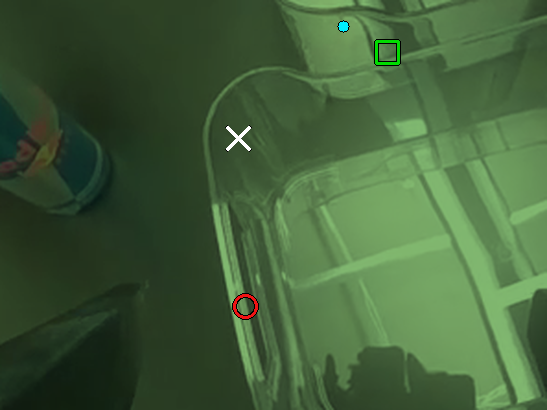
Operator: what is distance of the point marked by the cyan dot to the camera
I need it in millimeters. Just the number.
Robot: 364
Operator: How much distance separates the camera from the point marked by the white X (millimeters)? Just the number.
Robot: 270
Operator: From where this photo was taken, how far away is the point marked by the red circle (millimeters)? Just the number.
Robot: 226
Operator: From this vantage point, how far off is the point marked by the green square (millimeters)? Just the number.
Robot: 354
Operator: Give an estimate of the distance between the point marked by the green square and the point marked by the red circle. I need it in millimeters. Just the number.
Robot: 198
